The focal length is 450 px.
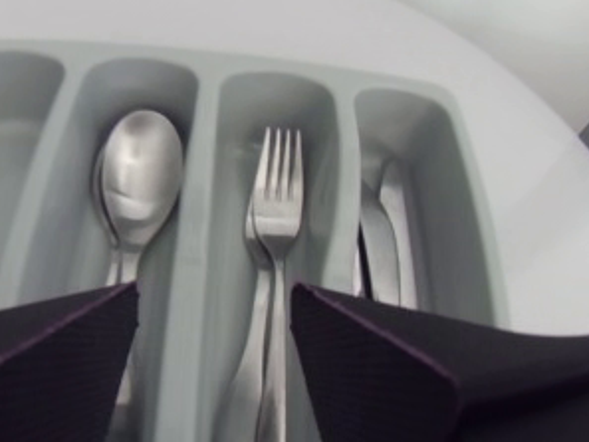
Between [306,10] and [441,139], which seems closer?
[441,139]

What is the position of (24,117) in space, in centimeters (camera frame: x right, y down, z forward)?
(-15.1, -5.7, 21.7)

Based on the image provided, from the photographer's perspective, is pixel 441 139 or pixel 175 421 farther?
pixel 441 139

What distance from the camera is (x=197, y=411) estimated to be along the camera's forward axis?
0.162 metres

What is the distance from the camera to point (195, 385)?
16.5 cm

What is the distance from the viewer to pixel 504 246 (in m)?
0.265

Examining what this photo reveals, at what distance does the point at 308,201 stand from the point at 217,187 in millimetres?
47

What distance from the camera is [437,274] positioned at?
0.221 metres

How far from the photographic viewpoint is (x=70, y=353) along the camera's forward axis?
0.244 ft

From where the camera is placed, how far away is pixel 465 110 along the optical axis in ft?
1.053

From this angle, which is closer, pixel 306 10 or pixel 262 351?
pixel 262 351

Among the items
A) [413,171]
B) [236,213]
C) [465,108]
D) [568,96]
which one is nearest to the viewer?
[236,213]

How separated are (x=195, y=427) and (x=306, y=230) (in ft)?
0.357

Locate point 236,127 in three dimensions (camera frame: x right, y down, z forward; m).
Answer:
(-0.029, -0.048, 0.228)

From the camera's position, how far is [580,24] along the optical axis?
484 millimetres

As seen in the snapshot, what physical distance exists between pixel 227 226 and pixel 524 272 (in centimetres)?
18.6

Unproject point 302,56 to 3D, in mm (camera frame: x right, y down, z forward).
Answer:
(8, -117, 310)

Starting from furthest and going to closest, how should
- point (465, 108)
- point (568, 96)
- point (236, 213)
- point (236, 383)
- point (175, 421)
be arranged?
1. point (568, 96)
2. point (465, 108)
3. point (236, 213)
4. point (236, 383)
5. point (175, 421)

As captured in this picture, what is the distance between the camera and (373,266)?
0.738ft

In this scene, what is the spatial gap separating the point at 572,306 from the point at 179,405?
24.6 centimetres

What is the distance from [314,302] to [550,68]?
2.050 ft

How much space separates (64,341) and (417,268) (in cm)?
19.2

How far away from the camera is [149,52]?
200mm
